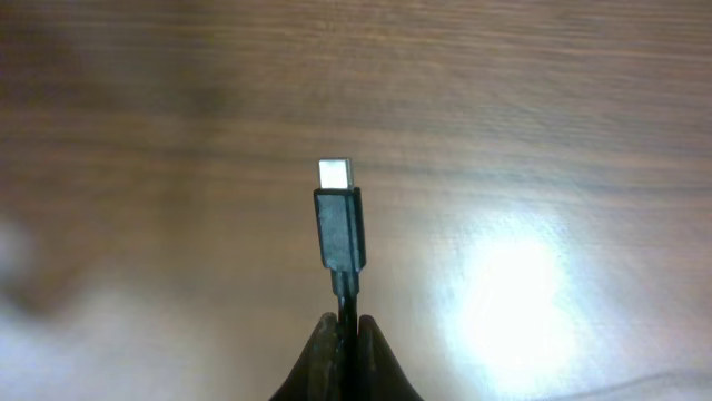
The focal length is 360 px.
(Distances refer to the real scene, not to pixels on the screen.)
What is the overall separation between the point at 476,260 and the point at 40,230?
0.200 m

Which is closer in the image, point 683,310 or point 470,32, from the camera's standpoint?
point 470,32

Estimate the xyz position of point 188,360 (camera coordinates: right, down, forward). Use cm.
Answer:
(-8.9, 8.8, 19.5)

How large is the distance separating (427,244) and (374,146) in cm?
5.4

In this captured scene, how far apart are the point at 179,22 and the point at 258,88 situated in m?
0.034

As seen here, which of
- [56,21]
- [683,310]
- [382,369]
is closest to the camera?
[382,369]

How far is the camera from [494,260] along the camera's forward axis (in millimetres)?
173

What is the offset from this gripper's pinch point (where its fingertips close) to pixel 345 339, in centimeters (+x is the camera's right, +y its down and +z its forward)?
(-0.1, -0.3, -1.3)

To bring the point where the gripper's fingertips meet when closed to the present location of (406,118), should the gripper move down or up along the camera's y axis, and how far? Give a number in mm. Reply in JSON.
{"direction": "up", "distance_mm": 67}

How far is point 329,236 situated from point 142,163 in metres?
0.103

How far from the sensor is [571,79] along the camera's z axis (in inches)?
5.50

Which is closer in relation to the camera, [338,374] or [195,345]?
[338,374]

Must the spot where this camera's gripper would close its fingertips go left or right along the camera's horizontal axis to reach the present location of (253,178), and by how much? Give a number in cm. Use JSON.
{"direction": "left", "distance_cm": 4.2}

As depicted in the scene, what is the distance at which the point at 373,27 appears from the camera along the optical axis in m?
0.130

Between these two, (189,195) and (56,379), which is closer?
(189,195)

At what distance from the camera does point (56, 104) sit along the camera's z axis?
13.8 centimetres

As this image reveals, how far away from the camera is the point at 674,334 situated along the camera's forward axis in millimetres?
198

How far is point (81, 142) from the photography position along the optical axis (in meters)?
0.144

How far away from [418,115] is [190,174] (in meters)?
0.097

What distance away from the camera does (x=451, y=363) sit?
20.2 cm

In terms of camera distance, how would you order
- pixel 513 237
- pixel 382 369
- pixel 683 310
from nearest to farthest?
pixel 382 369
pixel 513 237
pixel 683 310

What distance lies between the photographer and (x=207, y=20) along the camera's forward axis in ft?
0.418

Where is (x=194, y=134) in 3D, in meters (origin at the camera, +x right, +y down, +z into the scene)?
(-0.063, -0.026, 0.144)

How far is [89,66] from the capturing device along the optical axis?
0.132 metres

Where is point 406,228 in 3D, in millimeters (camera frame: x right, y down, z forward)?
(24, 13, 165)

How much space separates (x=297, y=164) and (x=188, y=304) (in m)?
0.094

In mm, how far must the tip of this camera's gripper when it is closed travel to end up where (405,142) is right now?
82
